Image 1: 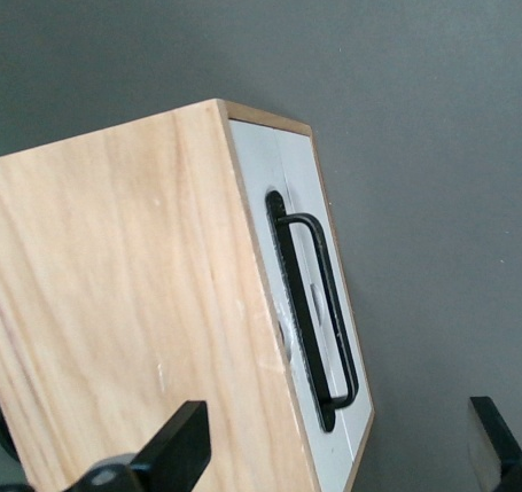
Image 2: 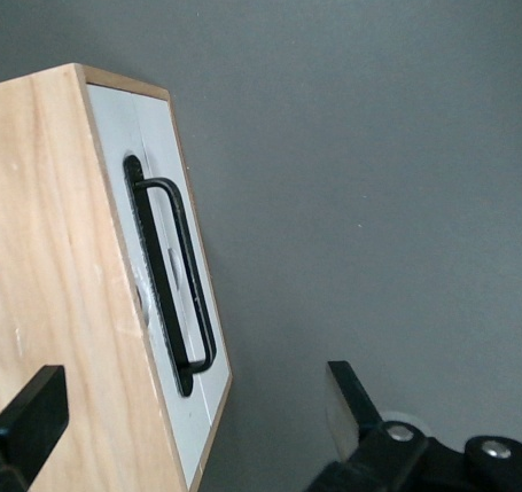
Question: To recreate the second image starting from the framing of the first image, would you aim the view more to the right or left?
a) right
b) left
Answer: a) right

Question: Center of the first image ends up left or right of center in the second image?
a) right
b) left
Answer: b) left

